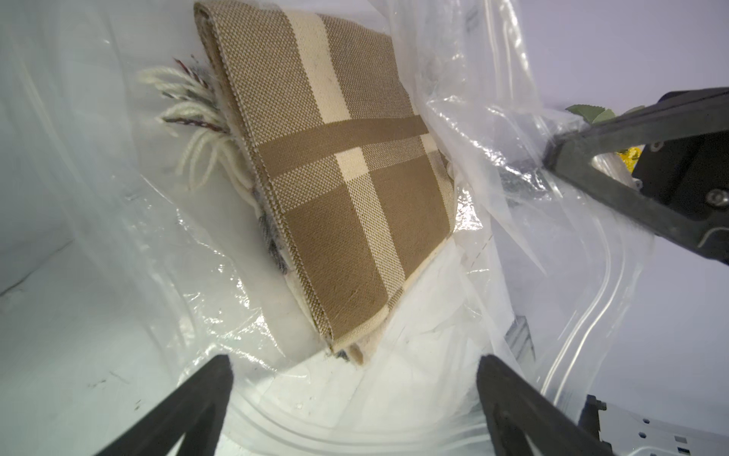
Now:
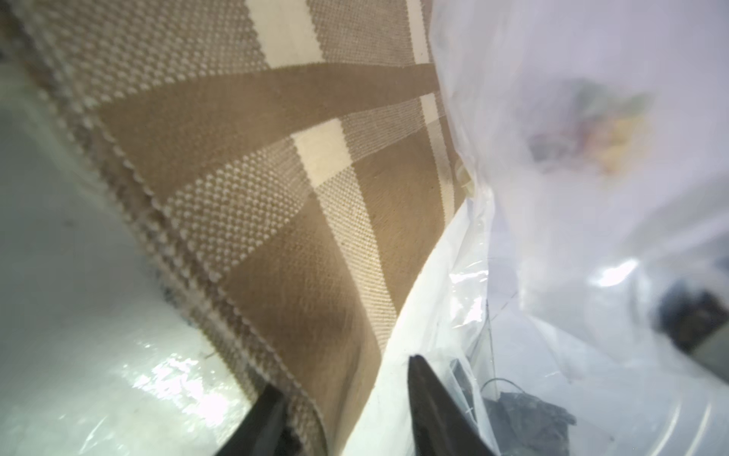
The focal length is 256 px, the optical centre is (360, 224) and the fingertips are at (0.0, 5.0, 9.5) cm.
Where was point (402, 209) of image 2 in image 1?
[407, 205]
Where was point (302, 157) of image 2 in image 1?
[339, 165]
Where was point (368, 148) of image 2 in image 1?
[379, 164]
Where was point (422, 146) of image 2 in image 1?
[423, 167]
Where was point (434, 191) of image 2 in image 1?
[436, 199]
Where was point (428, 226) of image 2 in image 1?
[432, 223]
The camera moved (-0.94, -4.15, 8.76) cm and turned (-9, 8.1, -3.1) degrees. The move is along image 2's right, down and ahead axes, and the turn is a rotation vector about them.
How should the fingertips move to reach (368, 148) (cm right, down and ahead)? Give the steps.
Match in image 1: (379, 164)
Lens distortion: small, but non-square pixels can throw off triangulation
Depth by eye ~ 13.9 cm
Right of the camera ~ 0.4 cm
Down from the camera ~ -3.9 cm
Offset = (right, down, depth) - fingertips = (0.4, -3.9, 13.9) - (0.0, 5.0, 9.5) = (0.4, -8.9, 4.4) cm
If I closed now, would that point be between the fingertips? no
